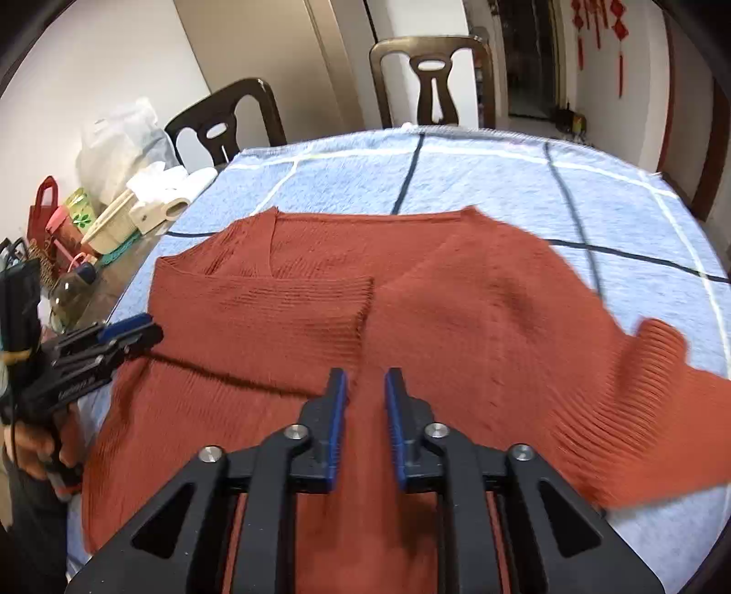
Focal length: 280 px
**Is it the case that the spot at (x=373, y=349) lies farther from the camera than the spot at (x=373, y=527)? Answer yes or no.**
Yes

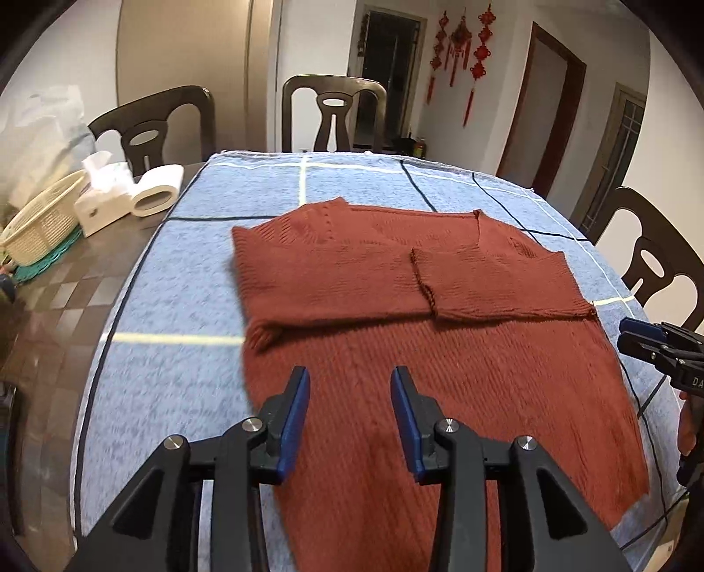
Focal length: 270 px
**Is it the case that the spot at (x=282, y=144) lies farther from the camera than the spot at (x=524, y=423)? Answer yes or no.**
Yes

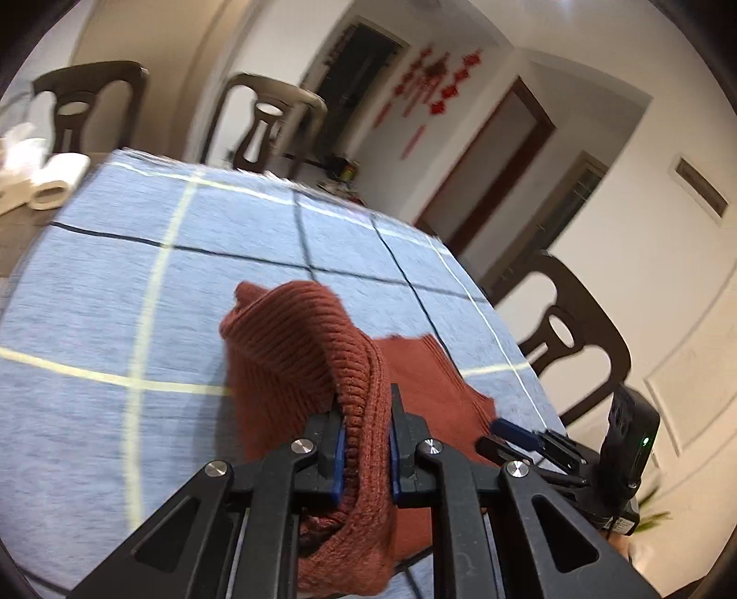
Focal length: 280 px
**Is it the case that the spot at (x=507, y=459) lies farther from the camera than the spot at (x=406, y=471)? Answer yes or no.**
Yes

